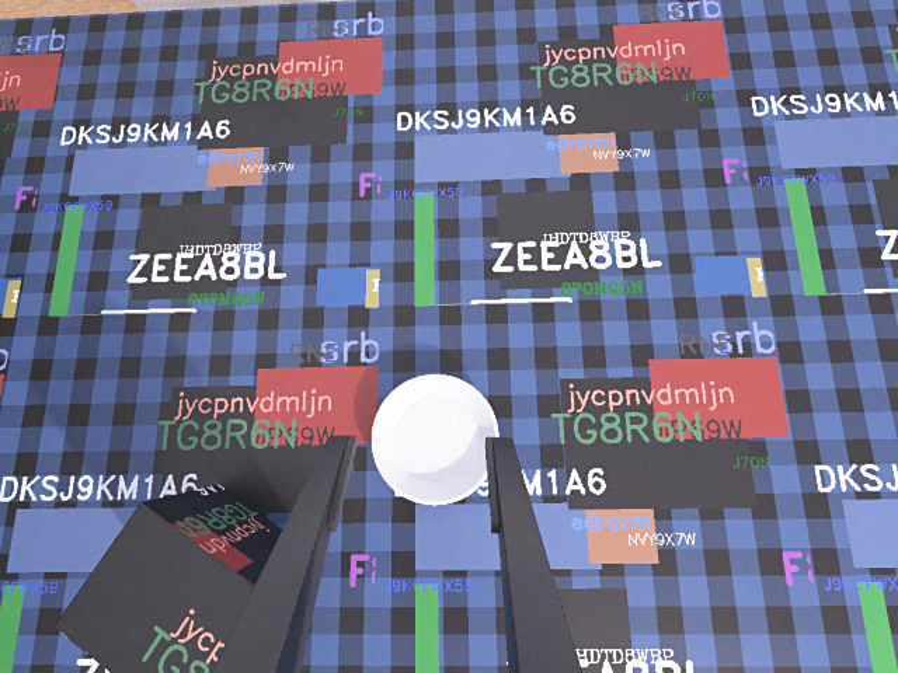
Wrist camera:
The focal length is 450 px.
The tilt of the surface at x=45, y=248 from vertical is 90°.
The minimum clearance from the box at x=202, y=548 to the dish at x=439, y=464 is 0.052m.
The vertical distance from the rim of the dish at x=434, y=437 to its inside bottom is 0.008m.
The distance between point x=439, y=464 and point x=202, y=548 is 0.111m.
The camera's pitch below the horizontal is 78°.
